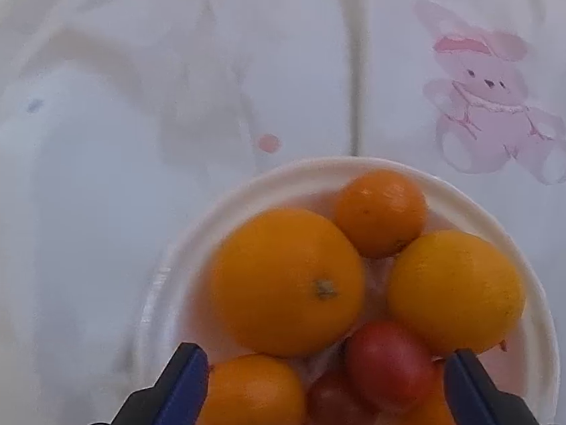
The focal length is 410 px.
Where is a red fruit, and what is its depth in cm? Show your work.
Position in the image: (387, 362)
Edges: (359, 395), (417, 336)
Span in pixels = sqrt((417 - 359)^2 + (395 - 336)^2) = 83 px
Real span ≈ 3.3 cm
Distance = focal length * real span / span in pixels = 410 * 3.3 / 83 = 16.3 cm
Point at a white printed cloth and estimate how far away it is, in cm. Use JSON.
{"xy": [216, 2], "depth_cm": 24.0}
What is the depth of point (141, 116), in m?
0.210
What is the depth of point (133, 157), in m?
0.202
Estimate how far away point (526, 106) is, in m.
0.251
